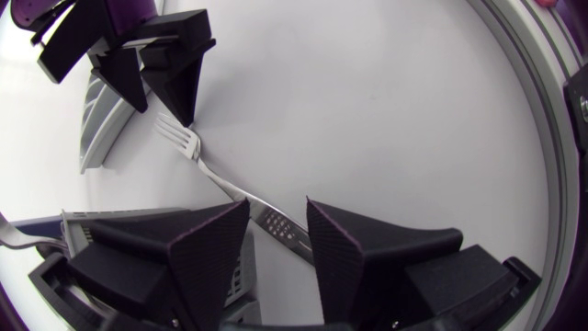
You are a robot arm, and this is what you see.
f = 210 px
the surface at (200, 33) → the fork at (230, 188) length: 4 inches
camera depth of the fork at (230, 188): 6 inches
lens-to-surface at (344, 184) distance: 4 inches
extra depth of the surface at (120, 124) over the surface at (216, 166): 4 inches
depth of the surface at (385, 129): 4 inches
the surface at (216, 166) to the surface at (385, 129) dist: 5 inches
